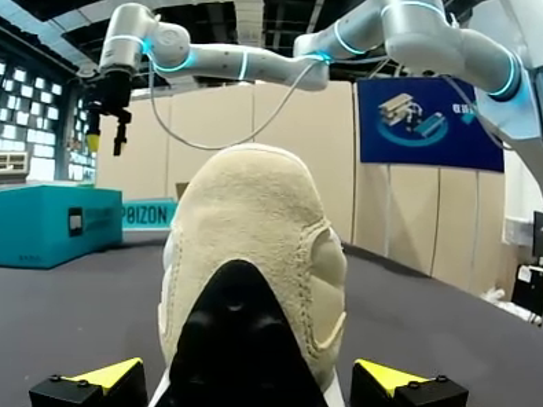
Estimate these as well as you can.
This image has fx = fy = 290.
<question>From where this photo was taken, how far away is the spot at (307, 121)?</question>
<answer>224.7 cm</answer>
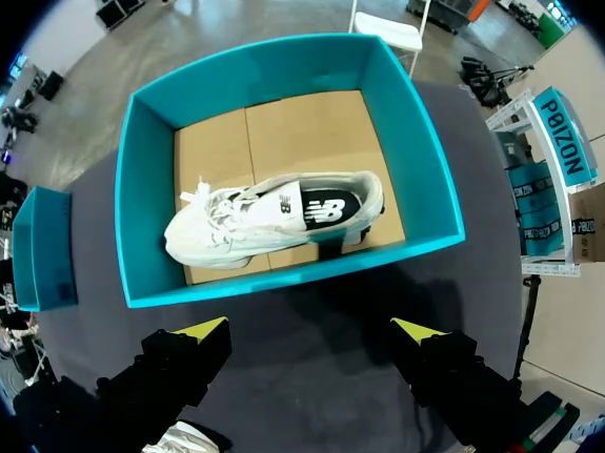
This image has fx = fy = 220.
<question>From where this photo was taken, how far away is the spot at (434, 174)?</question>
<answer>21.0 cm</answer>
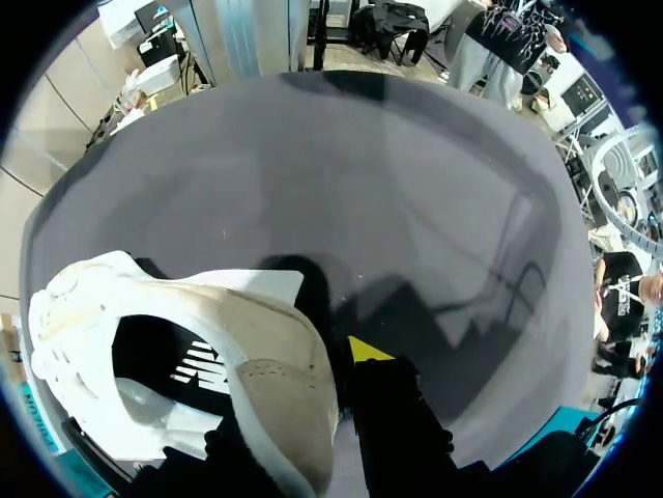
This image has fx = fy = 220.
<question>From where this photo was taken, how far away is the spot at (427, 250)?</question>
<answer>18.5 cm</answer>
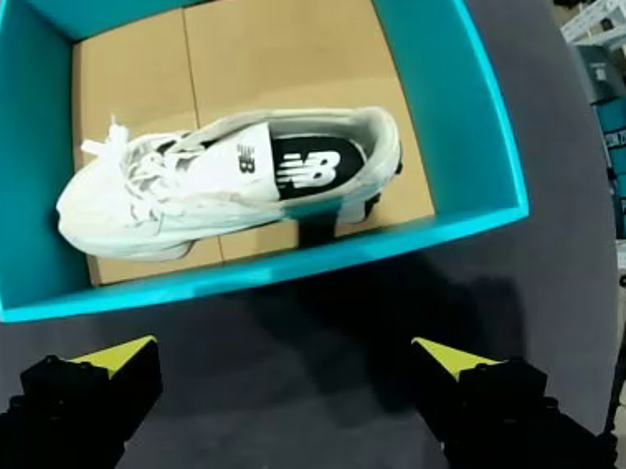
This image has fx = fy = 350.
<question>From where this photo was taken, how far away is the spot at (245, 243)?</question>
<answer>31.6 cm</answer>
